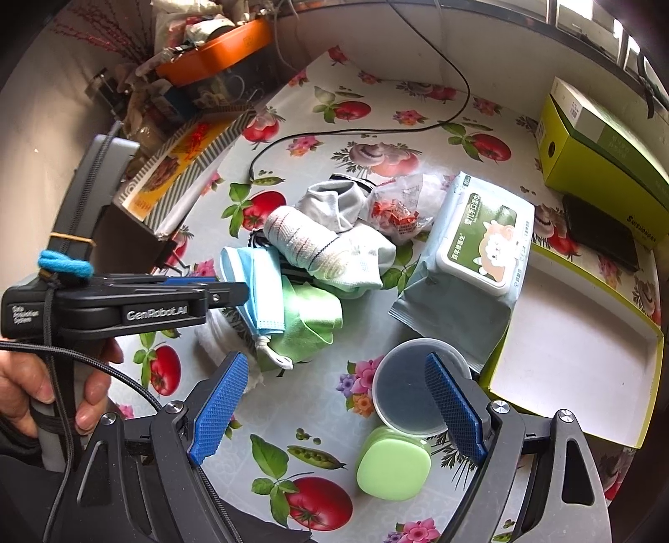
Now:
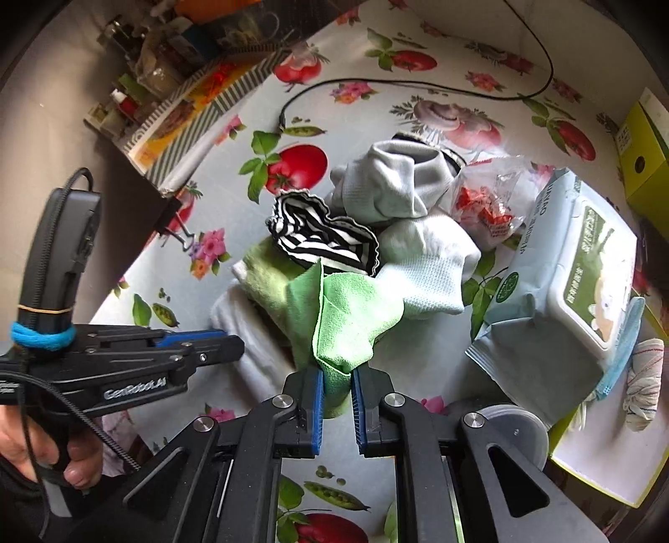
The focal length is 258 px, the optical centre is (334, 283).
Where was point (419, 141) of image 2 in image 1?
[344, 178]
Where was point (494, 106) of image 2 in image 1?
[415, 137]
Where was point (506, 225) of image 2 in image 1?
[411, 224]
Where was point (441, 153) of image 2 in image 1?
[356, 182]
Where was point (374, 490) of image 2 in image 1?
[347, 444]
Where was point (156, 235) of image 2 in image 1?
[156, 269]
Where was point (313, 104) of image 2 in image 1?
[274, 158]
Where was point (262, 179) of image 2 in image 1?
[239, 220]
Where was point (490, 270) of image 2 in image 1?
[409, 260]
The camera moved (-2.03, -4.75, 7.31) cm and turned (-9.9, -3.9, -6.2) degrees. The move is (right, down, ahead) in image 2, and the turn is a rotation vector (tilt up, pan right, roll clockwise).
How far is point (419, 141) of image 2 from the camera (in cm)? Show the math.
Same point in image 1: (344, 178)
Lens distortion: too large to triangulate
Depth ~ 16.7 cm
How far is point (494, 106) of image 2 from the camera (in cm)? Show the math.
Same point in image 1: (415, 137)
Lens distortion: too large to triangulate
Depth ~ 20.4 cm
